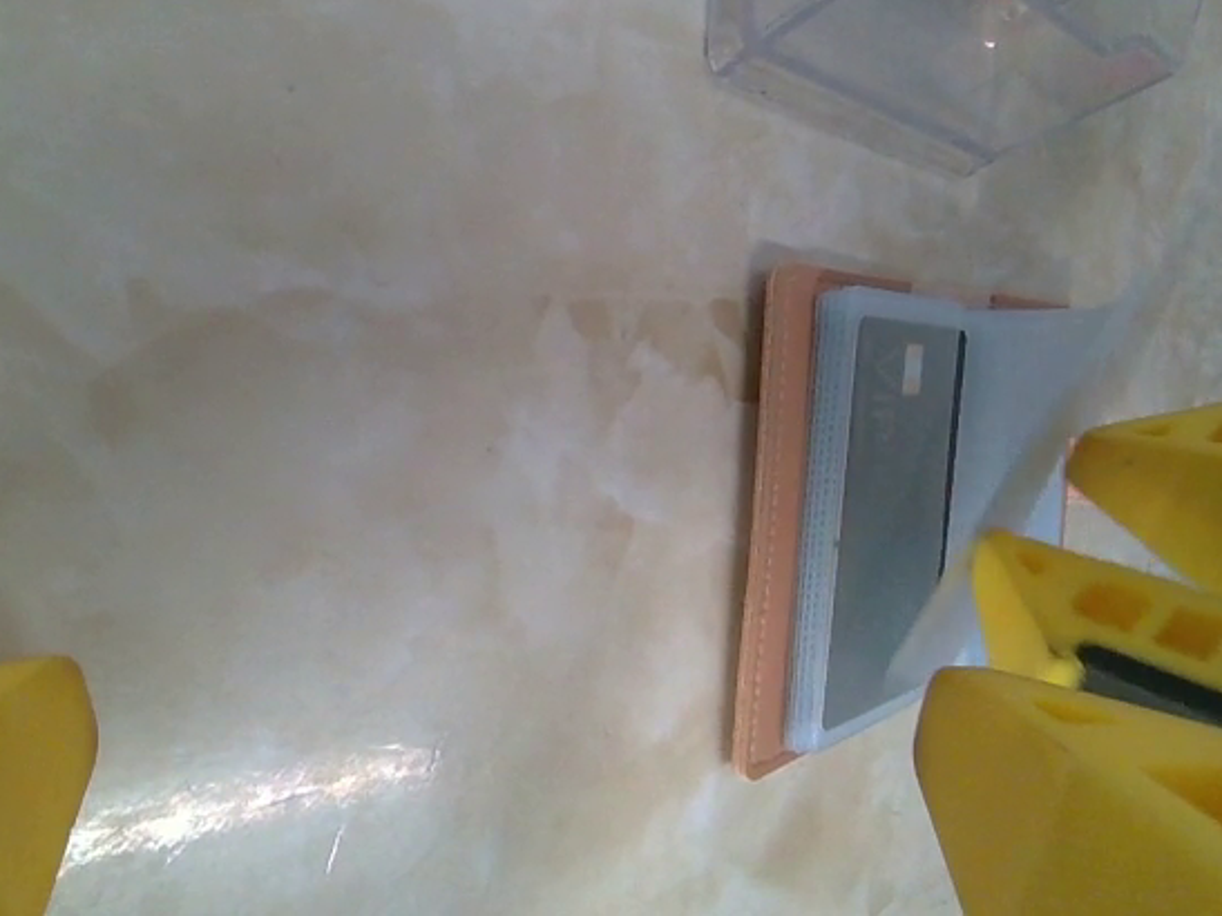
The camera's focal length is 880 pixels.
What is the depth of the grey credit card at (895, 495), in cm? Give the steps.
Actual span ≈ 8.4 cm
Opposite edges: (874, 707), (913, 325)
Span in the image = √((913 − 874)² + (707 − 325)²) = 384 px
Distance = focal length × actual span / span in the image = 880 × 8.4 / 384 = 19.2 cm
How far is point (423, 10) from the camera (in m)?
0.125
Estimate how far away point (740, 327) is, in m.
0.174
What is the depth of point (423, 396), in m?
0.129
